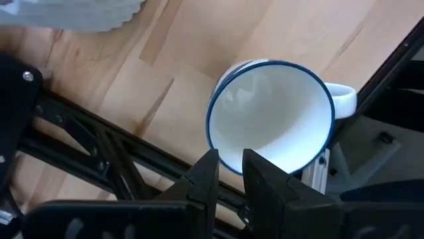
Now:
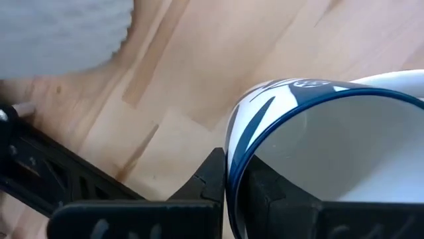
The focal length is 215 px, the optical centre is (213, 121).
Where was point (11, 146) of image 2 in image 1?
[37, 106]
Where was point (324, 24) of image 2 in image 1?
out of view
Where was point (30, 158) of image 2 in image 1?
[57, 116]
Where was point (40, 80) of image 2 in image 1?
[58, 44]
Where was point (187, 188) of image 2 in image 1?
on the gripper
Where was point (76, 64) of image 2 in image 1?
[106, 20]
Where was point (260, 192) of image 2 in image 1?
on the gripper
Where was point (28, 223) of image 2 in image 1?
[46, 186]
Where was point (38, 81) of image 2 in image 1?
[56, 45]
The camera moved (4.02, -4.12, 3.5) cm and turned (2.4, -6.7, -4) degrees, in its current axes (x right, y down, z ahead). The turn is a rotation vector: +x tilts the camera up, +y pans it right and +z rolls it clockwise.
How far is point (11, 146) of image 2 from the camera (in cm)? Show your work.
In image 1: (37, 106)
Lens distortion: small
With the camera's turn undone = (37, 106) rotated by (-2.4, 6.7, 4) degrees = (77, 106)
Disparity in x = 77 − 11 = 66 px
Pixels from centre = 77 − 213 = -136 px
Depth = (focal length × move right − pixels from centre × move ahead) ÷ disparity = (215 × 4.02 − (-136) × 3.5) ÷ 66 = (864.3 − (-476)) ÷ 66 = 1340.3 ÷ 66 = 20.3 cm
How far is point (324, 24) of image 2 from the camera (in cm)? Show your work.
In image 1: out of view, so can't triangulate
Depth by eye ≈ 16.2 cm
